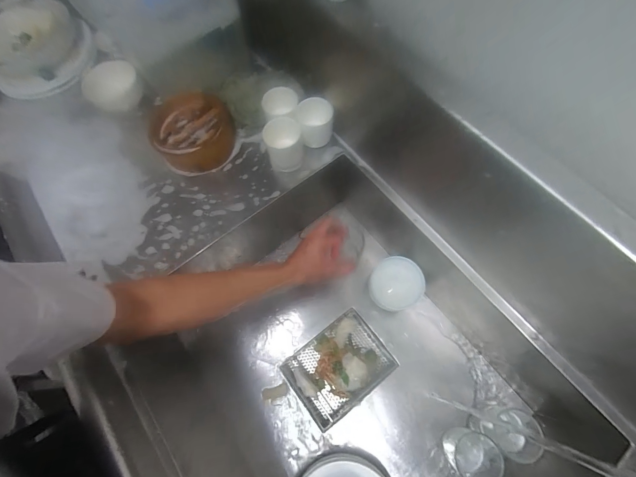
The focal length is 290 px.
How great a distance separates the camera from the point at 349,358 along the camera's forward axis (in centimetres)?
66.4

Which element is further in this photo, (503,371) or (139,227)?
(503,371)

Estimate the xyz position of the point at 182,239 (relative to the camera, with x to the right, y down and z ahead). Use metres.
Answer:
(-0.242, 0.001, 0.521)

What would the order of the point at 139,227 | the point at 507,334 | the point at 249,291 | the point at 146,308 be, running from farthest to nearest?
the point at 507,334 → the point at 139,227 → the point at 249,291 → the point at 146,308

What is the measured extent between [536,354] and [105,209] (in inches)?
34.28

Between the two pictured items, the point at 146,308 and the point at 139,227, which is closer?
the point at 146,308

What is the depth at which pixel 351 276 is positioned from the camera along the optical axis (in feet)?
2.34

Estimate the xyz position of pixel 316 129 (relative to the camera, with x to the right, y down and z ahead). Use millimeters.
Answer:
(-3, -202, 541)

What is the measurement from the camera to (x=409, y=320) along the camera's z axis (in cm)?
66.0

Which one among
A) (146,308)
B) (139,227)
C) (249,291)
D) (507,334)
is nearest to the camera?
(146,308)

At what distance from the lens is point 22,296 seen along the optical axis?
25.1 centimetres

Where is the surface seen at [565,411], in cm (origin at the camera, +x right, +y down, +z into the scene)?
(46.1, 32.3, 54.5)

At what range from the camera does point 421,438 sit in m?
0.57

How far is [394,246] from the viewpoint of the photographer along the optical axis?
698 millimetres

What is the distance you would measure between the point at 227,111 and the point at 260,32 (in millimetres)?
165

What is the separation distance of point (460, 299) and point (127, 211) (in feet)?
2.29

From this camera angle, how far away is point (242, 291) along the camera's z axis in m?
0.45

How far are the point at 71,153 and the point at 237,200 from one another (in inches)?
15.90

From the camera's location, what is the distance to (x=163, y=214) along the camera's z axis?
1.778ft

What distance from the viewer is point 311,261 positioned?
0.50 metres

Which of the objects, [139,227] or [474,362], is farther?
[474,362]

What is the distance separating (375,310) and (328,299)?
114 mm

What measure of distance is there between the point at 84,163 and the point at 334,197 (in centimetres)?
53.3
